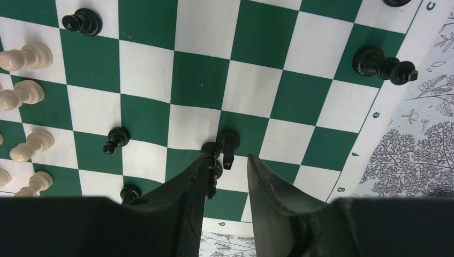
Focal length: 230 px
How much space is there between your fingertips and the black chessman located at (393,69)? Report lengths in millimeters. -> ~107 millimeters
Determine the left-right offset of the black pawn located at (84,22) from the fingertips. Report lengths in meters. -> Left by 0.08 meters
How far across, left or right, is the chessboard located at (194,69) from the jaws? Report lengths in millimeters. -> Left by 23 millimeters
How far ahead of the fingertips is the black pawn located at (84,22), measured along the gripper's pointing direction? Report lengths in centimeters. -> ~5 centimeters
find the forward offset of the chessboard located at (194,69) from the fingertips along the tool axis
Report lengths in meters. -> ~0.05 meters
